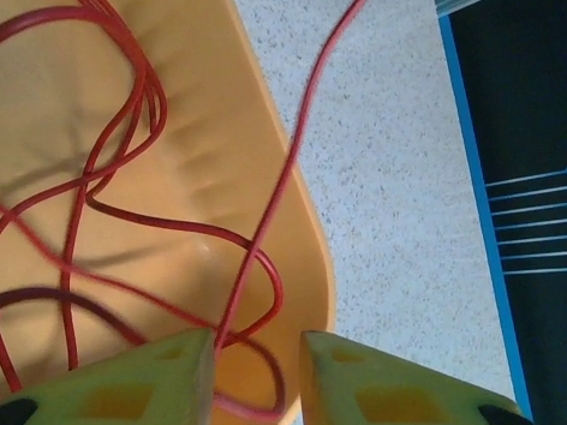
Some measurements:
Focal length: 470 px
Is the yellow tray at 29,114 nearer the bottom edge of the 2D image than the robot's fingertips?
No.
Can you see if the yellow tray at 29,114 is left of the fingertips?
Yes.
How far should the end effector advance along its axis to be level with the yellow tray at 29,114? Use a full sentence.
In the pointing direction, the distance still to close between the jaws and the yellow tray at 29,114 is 4 in.
